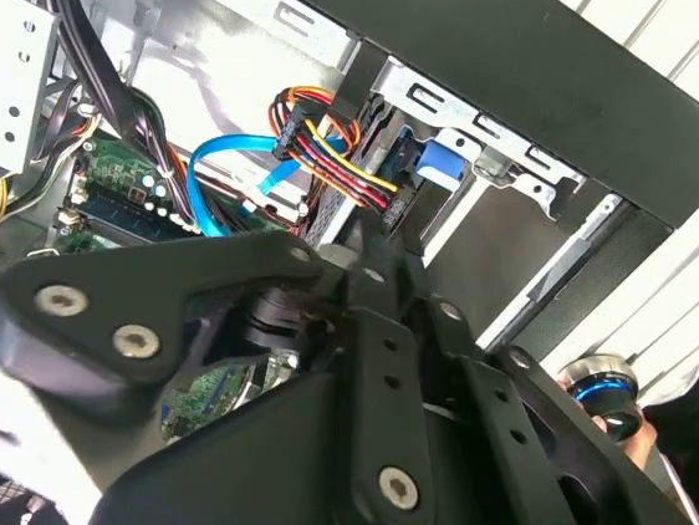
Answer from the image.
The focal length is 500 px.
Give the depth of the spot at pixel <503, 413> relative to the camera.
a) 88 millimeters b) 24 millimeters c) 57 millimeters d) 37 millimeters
a)
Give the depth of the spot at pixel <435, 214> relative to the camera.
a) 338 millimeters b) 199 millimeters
b)
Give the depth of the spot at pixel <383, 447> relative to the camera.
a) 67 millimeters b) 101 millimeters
a)
